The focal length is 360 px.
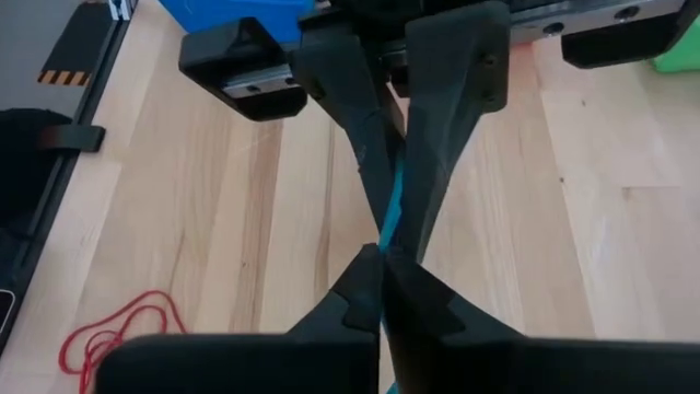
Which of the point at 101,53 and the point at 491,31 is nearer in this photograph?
the point at 491,31

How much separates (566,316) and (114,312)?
32.7 cm

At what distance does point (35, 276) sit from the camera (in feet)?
0.899

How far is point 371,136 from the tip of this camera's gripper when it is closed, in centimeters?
4.3

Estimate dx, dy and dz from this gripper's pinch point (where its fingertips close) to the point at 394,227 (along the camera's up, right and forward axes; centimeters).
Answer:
(0.9, 0.4, 0.9)

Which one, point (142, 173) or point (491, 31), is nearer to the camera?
point (491, 31)

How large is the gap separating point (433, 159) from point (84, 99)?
1.229ft

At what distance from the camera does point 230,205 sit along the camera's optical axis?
0.292 metres

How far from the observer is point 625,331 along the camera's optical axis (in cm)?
24.2

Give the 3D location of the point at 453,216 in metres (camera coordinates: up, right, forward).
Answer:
(-0.014, 0.081, 0.280)

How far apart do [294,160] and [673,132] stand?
0.325 meters

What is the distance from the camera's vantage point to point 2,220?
0.297m

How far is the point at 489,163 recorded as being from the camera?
29.7 centimetres

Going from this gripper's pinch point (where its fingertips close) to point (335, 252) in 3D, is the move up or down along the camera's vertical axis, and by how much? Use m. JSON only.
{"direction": "down", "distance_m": 0.023}

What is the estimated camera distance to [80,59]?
1.470 meters

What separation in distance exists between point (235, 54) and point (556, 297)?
25.8cm

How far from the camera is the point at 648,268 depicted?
0.845 ft

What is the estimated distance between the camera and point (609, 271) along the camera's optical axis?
25.8 cm

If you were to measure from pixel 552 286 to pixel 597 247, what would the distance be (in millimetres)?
49

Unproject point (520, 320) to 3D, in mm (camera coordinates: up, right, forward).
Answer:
(-85, 119, 247)

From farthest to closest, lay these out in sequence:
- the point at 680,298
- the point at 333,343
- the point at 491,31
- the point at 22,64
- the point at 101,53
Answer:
the point at 22,64
the point at 101,53
the point at 680,298
the point at 491,31
the point at 333,343

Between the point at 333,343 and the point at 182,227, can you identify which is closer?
the point at 333,343

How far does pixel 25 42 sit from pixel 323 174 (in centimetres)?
196.4

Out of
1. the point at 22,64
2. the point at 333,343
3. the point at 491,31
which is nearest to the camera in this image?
the point at 333,343

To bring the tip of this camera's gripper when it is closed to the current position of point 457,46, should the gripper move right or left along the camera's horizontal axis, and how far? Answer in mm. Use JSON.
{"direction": "right", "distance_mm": 23}

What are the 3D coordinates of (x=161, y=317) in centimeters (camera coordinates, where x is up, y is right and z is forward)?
(-8.8, -13.9, 25.8)

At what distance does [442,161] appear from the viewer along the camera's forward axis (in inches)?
4.69
